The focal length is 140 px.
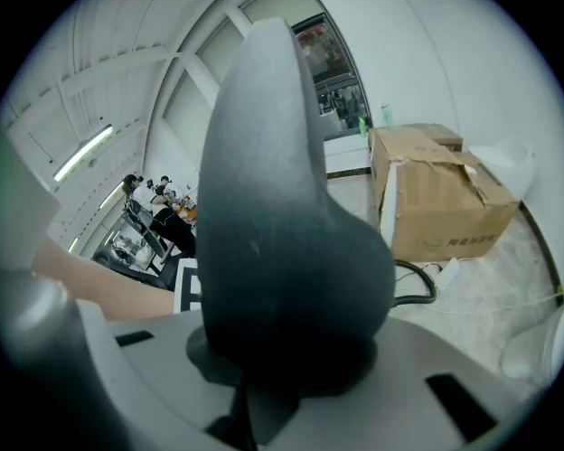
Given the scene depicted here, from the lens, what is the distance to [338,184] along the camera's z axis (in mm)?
1546

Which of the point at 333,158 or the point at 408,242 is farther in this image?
the point at 333,158

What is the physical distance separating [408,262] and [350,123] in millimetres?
3732

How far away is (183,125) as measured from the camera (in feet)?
6.616

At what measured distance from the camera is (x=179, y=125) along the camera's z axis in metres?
2.042

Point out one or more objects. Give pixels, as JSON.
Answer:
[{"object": "black nozzle", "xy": [275, 220]}]

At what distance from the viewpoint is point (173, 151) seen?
8.050 feet

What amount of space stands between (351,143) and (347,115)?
9.259ft

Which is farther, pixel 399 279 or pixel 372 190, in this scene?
pixel 372 190

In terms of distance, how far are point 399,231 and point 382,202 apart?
192 mm

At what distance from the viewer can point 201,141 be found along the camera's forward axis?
2.201 m

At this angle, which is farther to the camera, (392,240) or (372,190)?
(372,190)

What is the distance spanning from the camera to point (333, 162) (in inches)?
60.47

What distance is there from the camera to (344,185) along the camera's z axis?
1484mm

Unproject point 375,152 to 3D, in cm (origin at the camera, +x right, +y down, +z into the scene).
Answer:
(53.0, -41.9, 62.7)

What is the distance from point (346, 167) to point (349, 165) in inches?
1.66

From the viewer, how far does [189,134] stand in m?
2.153

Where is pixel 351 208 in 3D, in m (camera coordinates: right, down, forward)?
(0.660, -0.165, 1.210)
